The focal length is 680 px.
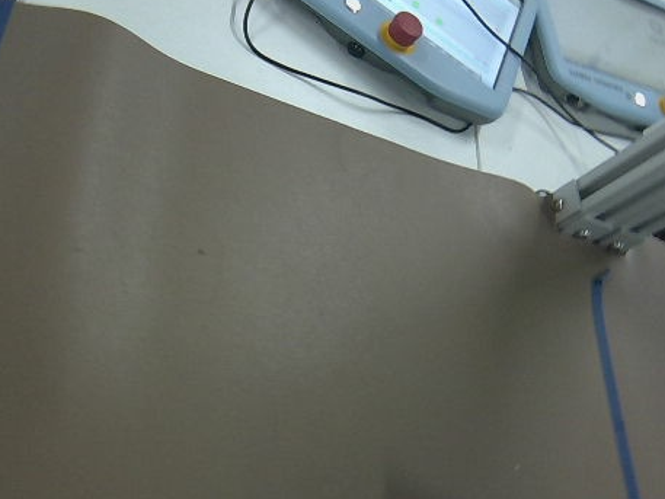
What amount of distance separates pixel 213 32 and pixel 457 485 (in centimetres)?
40.0

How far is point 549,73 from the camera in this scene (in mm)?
742

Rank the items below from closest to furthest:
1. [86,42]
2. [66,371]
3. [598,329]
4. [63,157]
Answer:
1. [66,371]
2. [63,157]
3. [86,42]
4. [598,329]

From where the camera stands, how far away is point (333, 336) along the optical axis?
0.36 m

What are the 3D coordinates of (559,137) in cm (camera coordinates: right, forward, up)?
(23.7, 73.7, 11.7)

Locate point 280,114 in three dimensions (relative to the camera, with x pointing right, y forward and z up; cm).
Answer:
(-3.2, 40.8, 8.1)

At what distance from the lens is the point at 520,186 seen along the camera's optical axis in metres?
0.49

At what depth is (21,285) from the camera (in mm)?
285

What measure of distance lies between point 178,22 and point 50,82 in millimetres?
230

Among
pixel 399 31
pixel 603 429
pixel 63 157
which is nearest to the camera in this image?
pixel 63 157

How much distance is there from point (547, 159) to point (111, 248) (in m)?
0.52

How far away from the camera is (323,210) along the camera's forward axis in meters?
0.39

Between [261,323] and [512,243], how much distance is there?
0.20m

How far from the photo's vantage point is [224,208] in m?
0.36

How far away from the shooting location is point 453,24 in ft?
2.21

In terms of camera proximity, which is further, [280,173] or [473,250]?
[473,250]

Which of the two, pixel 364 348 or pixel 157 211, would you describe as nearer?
pixel 157 211

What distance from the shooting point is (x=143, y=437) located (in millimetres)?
283

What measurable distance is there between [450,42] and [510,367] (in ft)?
1.20

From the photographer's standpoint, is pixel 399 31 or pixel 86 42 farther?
pixel 399 31

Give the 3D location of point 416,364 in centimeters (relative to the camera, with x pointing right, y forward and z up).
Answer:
(4.6, 37.5, -6.3)

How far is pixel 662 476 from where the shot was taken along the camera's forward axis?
1.404ft

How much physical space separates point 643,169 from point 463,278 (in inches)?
4.99
